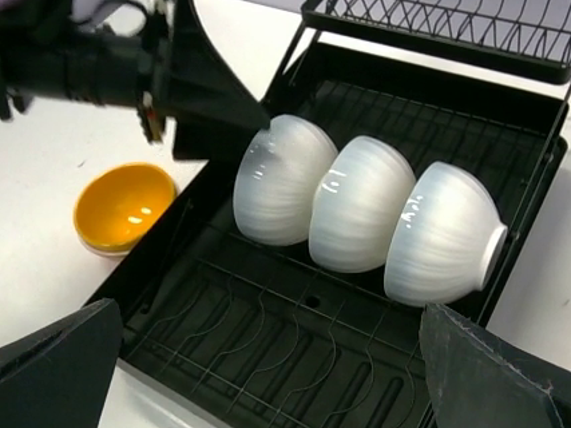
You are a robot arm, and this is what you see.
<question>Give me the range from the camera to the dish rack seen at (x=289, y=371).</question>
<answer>Roughly 45.7 cm</answer>
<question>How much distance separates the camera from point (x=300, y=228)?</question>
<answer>Roughly 45.3 cm</answer>
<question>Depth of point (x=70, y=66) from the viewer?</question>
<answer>Roughly 38.1 cm</answer>
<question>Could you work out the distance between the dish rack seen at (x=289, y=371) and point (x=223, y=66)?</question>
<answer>Roughly 25.9 cm</answer>
